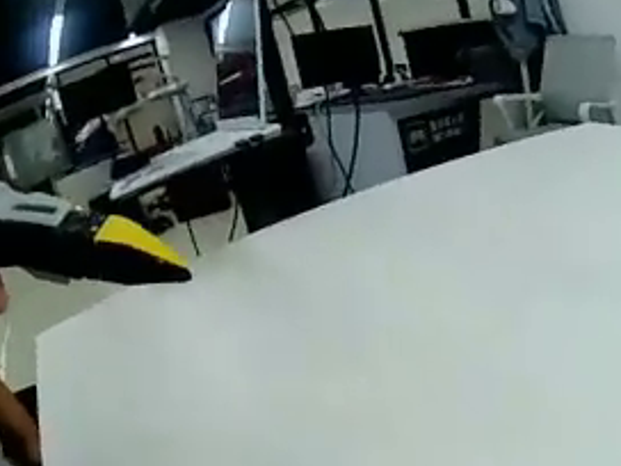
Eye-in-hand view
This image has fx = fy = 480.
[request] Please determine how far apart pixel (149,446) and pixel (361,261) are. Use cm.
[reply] 27.1
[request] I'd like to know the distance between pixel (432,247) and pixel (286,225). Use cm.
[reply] 22.9
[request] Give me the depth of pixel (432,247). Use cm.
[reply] 46.6
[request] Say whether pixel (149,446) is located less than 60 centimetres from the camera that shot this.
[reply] Yes
